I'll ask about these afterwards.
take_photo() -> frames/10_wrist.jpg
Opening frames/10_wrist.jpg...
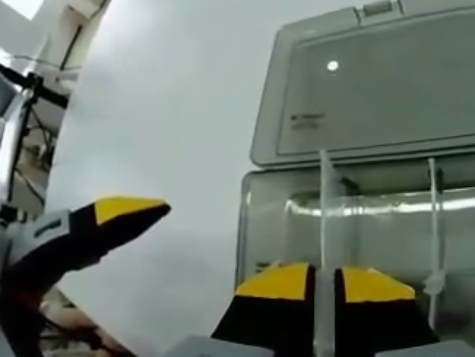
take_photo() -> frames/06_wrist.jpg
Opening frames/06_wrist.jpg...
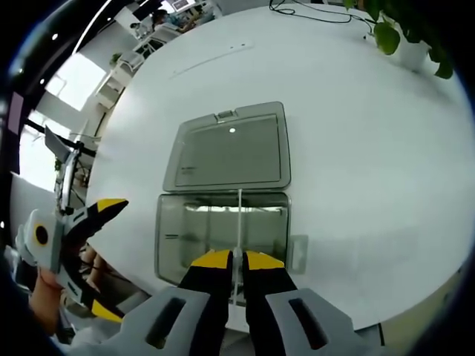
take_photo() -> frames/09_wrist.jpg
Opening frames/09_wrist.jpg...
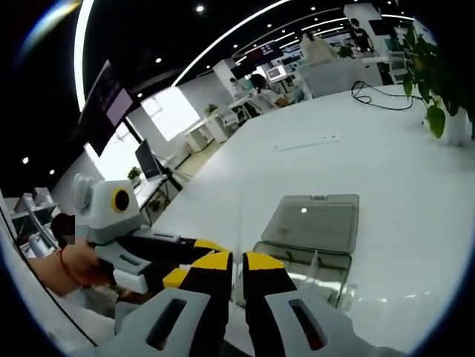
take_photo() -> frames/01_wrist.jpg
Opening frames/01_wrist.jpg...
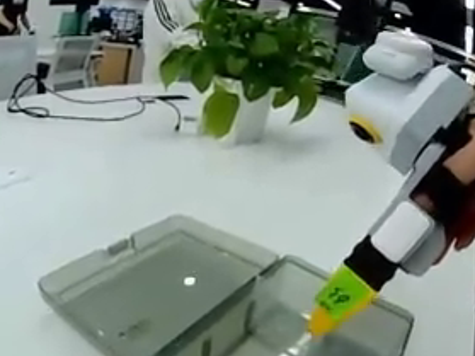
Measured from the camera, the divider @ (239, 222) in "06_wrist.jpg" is 7 in away.
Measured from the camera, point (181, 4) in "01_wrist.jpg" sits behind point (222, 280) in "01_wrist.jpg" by 43 in.
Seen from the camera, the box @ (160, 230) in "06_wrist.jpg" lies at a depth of 7 in.
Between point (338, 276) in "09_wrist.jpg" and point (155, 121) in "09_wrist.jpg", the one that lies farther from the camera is point (155, 121) in "09_wrist.jpg".
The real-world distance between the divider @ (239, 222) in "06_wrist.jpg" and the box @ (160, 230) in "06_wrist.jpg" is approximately 4 in.
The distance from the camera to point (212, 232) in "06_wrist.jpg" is 8 in.
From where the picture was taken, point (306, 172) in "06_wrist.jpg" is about 7 in away.
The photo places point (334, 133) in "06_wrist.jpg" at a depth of 7 in.
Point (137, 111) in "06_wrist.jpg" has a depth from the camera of 16 in.
